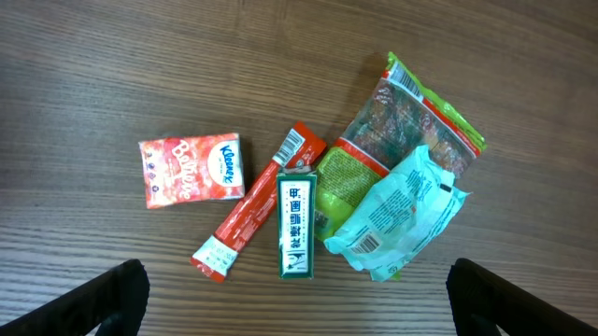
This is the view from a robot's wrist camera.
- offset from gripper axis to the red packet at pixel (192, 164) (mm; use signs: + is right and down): [-79, 24]
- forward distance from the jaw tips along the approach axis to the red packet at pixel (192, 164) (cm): 13
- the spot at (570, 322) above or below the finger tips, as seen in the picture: below
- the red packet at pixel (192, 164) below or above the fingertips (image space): above
